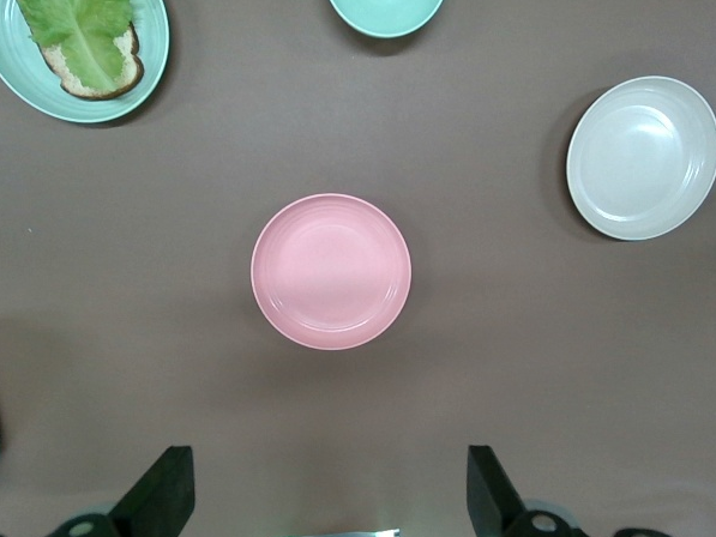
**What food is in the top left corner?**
Bread with lettuce on it

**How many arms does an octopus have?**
Eight

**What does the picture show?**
A robot gripper's view of a grey-brown surface with a pink plate, a white plate, part of a turquoise dish, and a turquoise plate holding bread and lettuce.

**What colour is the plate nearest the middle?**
Pink

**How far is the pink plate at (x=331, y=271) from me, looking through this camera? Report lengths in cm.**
59.6

